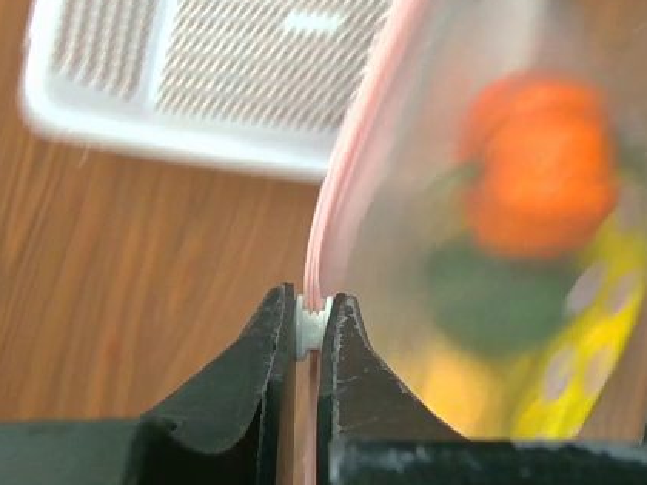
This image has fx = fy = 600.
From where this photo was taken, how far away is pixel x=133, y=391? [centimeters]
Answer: 51.5
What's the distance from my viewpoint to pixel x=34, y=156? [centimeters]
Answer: 55.8
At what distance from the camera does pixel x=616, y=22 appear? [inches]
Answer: 16.3
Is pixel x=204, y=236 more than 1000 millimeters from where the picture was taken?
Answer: no
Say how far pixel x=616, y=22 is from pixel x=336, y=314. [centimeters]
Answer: 39.7
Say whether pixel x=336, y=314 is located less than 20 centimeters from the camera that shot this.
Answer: yes
